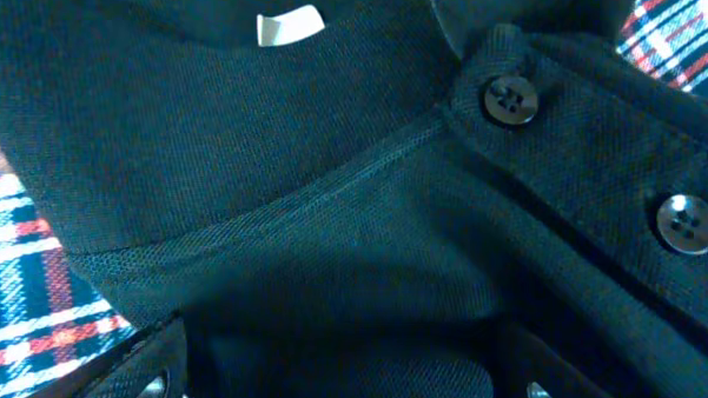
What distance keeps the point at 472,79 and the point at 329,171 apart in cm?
4.2

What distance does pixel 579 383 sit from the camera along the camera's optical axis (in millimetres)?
65

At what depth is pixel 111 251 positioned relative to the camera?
0.293 ft

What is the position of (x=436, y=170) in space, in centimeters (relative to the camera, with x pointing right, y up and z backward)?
(2.1, 0.7, -9.7)

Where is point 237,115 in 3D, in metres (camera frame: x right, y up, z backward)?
(-0.031, 0.022, -0.102)

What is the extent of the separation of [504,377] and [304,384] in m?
0.049

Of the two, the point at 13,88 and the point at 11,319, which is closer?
the point at 13,88

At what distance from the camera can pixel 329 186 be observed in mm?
95

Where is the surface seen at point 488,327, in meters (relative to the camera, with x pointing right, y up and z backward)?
(0.034, -0.033, -0.097)

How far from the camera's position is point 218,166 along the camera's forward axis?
9.7 centimetres

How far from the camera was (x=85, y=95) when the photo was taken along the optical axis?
9.5 centimetres

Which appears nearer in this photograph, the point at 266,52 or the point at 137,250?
the point at 137,250

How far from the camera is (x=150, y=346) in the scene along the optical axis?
2.96 inches

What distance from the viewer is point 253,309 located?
98mm

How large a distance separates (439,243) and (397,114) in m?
0.036

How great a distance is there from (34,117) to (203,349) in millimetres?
70

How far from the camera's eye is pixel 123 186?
9.1 centimetres

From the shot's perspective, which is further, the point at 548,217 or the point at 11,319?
the point at 11,319

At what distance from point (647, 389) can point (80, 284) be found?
15.1cm

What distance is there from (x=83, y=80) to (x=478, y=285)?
0.113 meters

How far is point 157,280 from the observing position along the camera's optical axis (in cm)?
9.1
